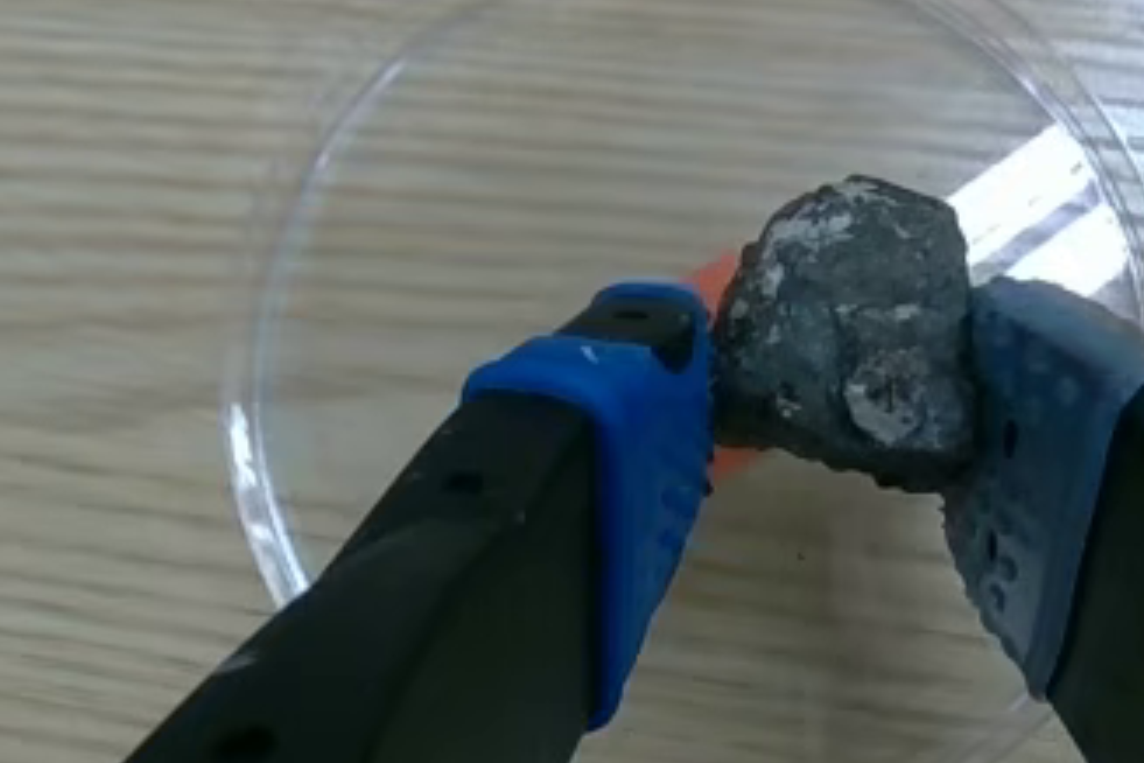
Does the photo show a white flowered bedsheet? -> no
